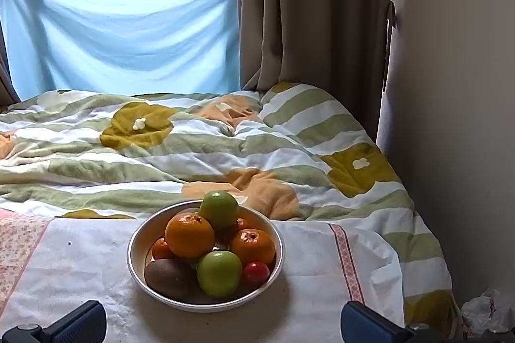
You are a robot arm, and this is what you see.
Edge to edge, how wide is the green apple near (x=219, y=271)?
5.0cm
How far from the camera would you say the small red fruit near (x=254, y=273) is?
41.4cm
